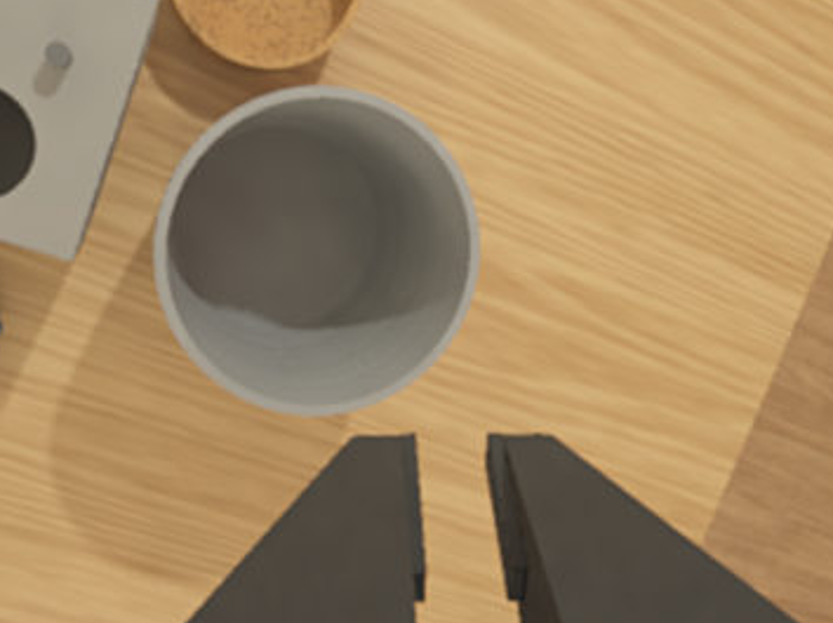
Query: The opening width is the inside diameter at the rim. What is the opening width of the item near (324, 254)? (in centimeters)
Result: 9 cm.
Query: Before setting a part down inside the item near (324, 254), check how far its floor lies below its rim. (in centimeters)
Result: 9 cm.
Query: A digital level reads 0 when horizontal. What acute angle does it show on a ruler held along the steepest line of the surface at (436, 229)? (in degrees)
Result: 87°.
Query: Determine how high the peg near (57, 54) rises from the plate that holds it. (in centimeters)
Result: 1 cm.
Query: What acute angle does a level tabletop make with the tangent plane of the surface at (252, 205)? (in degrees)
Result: 0°.
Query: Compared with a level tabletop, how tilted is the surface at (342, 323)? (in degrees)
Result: 84°.
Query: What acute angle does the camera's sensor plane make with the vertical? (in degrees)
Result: 70°.
